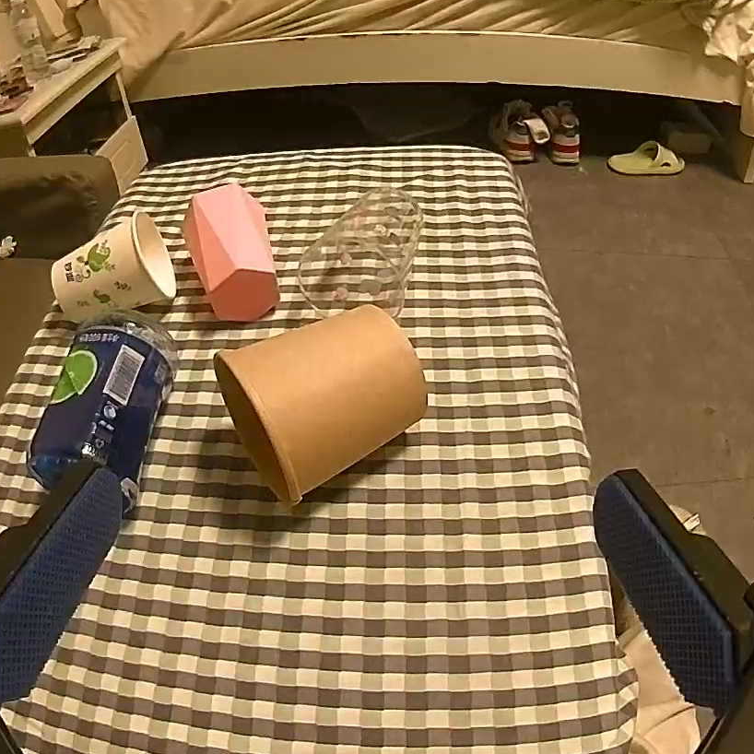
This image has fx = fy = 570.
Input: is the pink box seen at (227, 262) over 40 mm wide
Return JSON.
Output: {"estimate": true}
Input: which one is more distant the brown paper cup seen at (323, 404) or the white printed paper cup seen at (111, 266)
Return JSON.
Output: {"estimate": "white printed paper cup"}
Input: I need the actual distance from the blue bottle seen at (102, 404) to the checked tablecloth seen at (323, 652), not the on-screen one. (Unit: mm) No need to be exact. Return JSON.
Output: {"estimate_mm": 172}
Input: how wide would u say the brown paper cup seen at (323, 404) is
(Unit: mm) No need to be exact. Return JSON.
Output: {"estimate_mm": 74}
